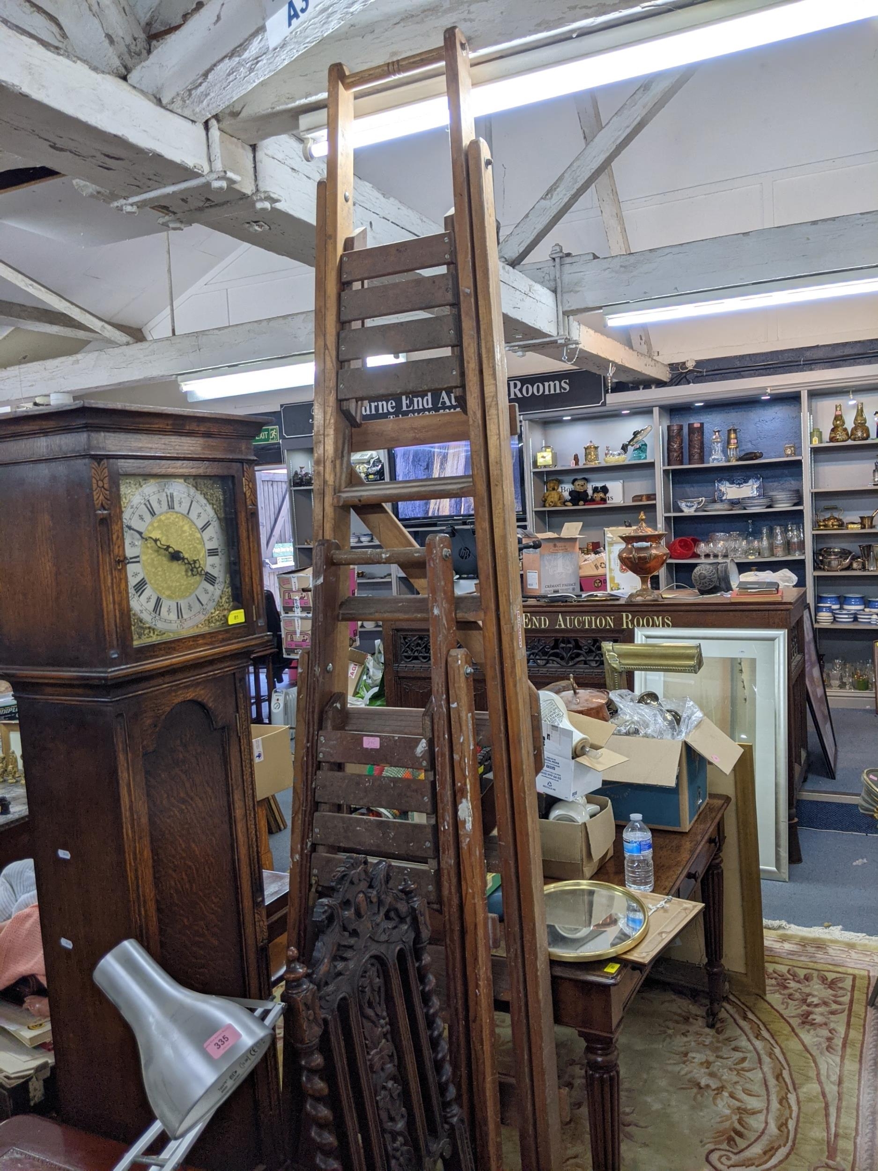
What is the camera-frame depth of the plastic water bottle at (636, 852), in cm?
224.2
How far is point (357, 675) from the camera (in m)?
5.395
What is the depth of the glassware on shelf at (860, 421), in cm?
682.4
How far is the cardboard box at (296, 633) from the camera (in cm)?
774.2
